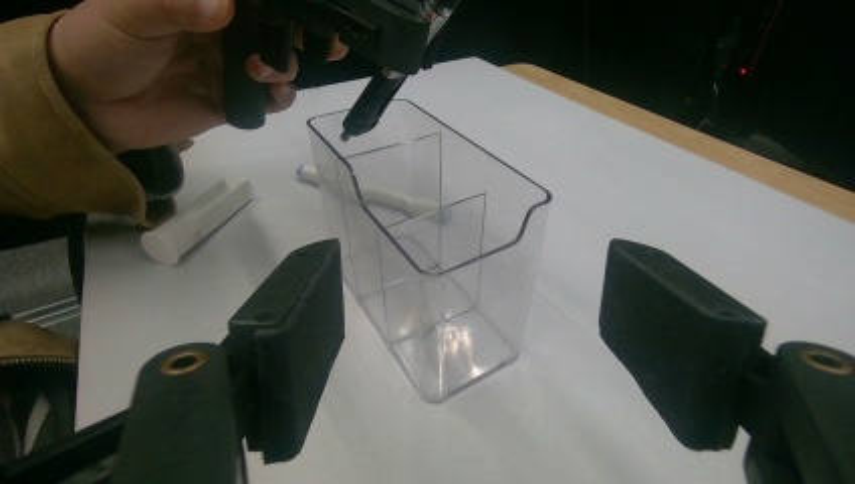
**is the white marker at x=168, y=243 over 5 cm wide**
no

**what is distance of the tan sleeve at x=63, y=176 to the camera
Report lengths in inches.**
9.8 in

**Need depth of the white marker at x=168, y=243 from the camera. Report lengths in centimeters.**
28.2 cm

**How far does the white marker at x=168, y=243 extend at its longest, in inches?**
3.5 in

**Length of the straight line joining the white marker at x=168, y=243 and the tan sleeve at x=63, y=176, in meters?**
0.065 m

